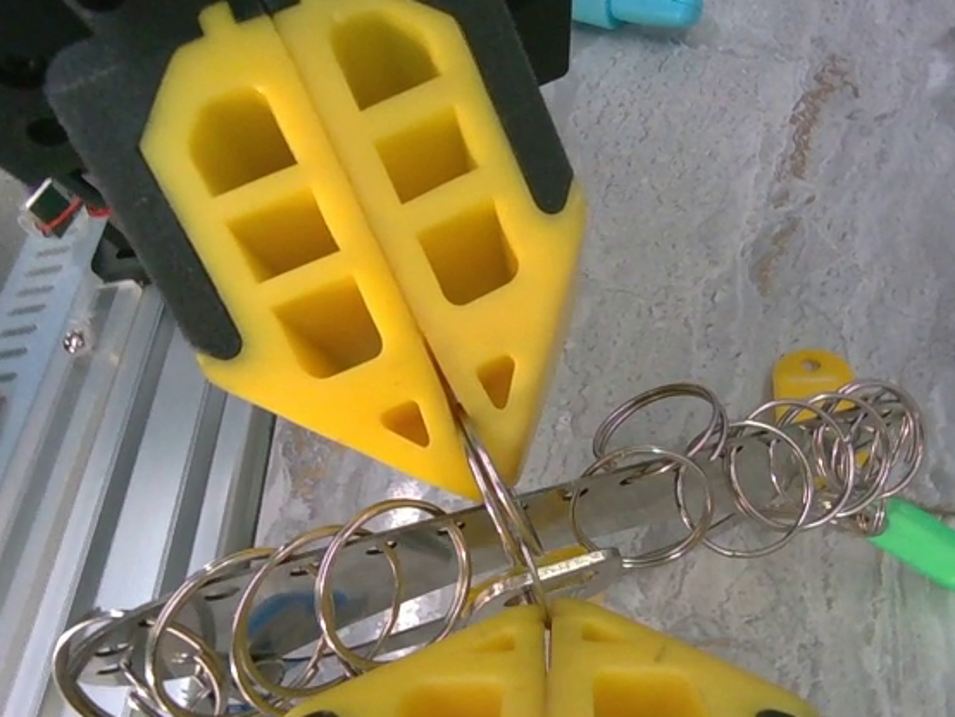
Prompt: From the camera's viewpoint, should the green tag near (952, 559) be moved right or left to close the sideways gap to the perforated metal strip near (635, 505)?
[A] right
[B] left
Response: B

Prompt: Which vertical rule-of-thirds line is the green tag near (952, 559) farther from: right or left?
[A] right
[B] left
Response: B

